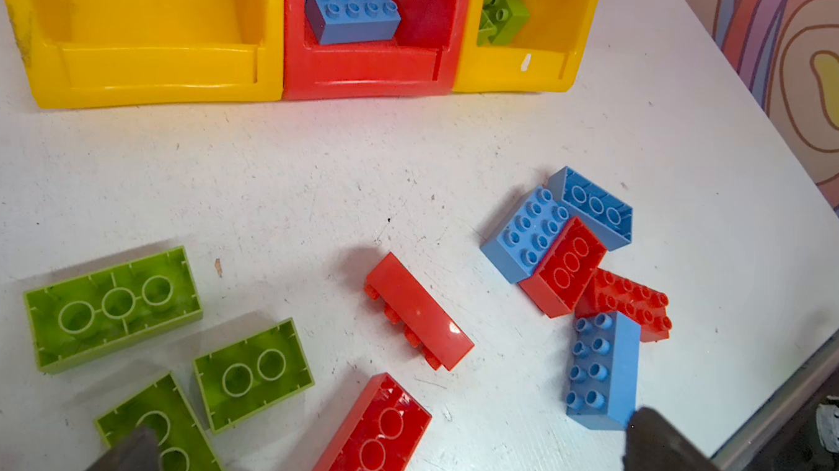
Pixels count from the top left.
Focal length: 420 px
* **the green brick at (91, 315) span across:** 3 centimeters
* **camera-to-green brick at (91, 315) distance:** 18 centimeters
